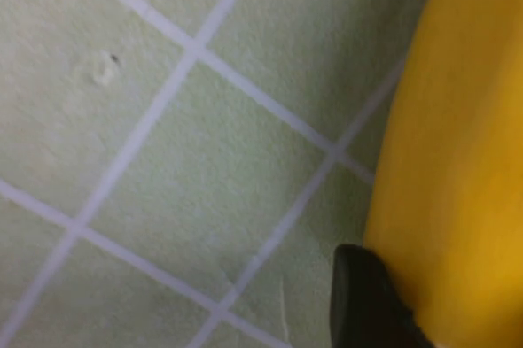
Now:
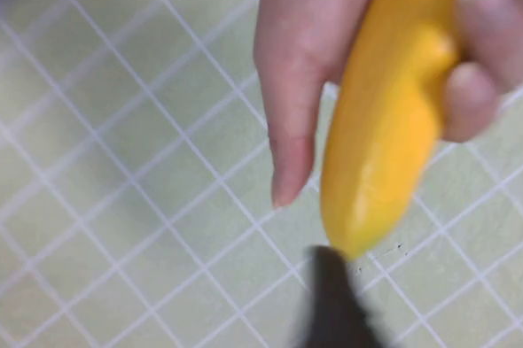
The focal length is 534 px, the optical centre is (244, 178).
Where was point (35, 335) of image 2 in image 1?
out of view
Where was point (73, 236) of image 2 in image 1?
out of view
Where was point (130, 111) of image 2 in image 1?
out of view
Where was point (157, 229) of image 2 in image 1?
out of view
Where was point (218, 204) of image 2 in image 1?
out of view
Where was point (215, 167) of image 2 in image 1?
out of view
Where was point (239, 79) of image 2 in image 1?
out of view
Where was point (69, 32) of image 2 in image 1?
out of view
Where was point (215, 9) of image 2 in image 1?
out of view
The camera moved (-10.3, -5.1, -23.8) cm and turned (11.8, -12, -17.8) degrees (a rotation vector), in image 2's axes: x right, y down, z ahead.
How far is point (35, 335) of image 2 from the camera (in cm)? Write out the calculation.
In image 1: out of view, so can't triangulate
Estimated depth ≈ 39.8 cm
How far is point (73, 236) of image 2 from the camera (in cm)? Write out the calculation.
In image 1: out of view, so can't triangulate
Estimated depth ≈ 39.0 cm
